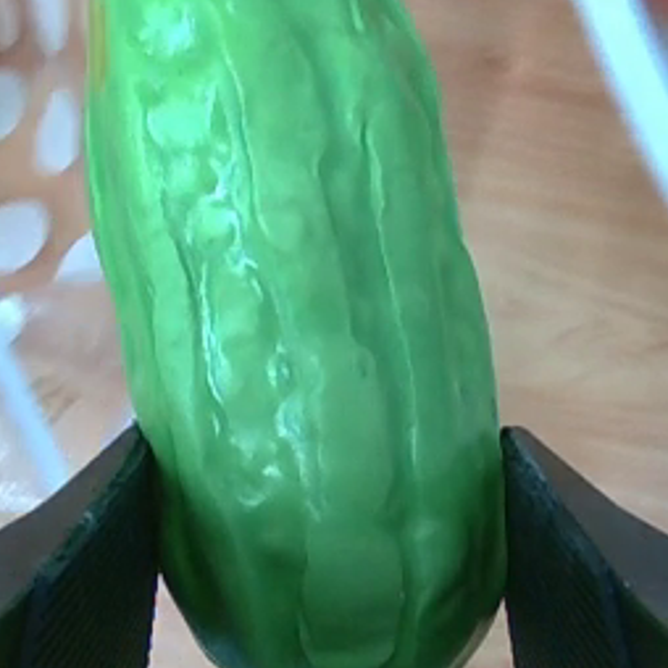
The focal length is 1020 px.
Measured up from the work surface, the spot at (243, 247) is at 21.4 cm.
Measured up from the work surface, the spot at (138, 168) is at 21.4 cm.
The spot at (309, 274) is 21.3 cm above the work surface.
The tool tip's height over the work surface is 17.5 cm.
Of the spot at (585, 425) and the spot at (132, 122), the spot at (585, 425) is lower.
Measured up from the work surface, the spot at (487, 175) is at 0.0 cm.
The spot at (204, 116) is 21.7 cm above the work surface.
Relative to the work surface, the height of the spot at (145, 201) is 21.4 cm.
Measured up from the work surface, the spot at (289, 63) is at 21.6 cm.
